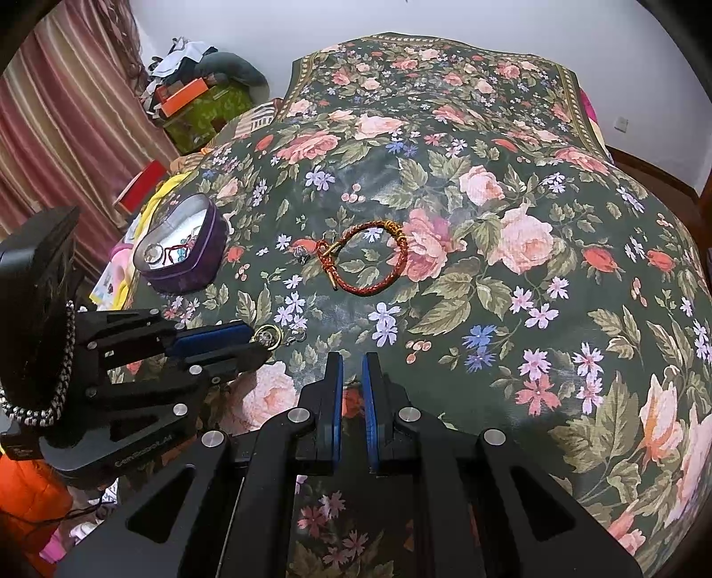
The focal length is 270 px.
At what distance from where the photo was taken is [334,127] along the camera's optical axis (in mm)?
255

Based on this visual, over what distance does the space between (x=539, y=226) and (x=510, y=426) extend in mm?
114

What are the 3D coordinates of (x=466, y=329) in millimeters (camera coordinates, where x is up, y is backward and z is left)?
(-17, -121, -57)

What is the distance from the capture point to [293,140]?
25.7cm

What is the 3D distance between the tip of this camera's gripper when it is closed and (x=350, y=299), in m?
0.057

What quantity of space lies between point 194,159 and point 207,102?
70.2 centimetres

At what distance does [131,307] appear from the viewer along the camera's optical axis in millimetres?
227

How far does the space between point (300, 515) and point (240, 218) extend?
248 mm

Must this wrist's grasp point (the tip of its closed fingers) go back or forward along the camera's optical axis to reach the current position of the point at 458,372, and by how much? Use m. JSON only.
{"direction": "back", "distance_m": 0.024}

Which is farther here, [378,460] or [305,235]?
[305,235]

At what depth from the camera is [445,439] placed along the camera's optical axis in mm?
65

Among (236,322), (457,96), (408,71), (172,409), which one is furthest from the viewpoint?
(408,71)

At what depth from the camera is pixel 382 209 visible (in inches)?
7.79

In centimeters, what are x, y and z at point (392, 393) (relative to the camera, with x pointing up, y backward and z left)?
(-3.5, -9.1, -1.6)

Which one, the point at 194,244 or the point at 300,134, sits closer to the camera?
the point at 194,244

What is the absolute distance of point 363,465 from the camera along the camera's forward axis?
0.110 m

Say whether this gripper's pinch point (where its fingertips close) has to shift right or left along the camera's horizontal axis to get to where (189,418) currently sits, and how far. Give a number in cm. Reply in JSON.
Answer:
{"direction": "left", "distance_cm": 7.0}

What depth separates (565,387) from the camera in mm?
70

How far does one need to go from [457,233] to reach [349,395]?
0.127 metres

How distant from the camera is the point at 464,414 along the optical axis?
0.090 m

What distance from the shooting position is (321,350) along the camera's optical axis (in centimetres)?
16.2

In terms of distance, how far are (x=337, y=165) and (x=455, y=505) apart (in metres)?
0.231

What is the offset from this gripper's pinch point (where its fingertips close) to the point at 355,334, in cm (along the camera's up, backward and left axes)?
(1.3, -3.4, -0.4)

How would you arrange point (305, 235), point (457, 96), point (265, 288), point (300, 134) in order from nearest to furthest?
point (265, 288) < point (305, 235) < point (300, 134) < point (457, 96)

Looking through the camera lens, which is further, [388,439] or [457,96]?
[457,96]

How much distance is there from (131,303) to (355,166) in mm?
266

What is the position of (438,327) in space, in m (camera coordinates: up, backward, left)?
(-0.017, -0.136, -0.048)
